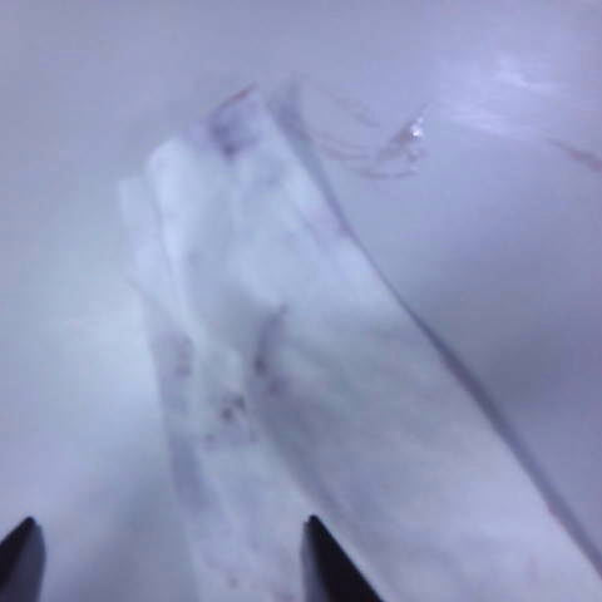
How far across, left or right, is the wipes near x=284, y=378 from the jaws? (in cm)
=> 2.3 cm right
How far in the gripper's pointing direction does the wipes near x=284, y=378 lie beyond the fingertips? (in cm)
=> About 5.7 cm
